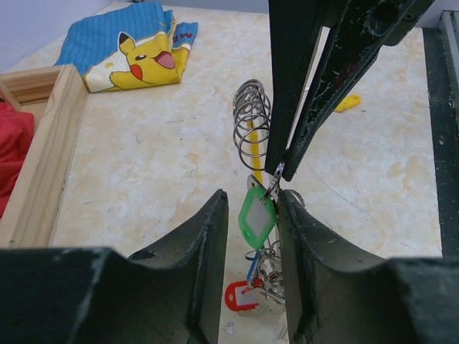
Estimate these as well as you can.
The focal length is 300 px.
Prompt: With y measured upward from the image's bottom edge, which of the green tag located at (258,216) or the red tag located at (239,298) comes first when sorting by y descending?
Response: The green tag.

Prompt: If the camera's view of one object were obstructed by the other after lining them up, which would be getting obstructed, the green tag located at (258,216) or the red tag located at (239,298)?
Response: The red tag.

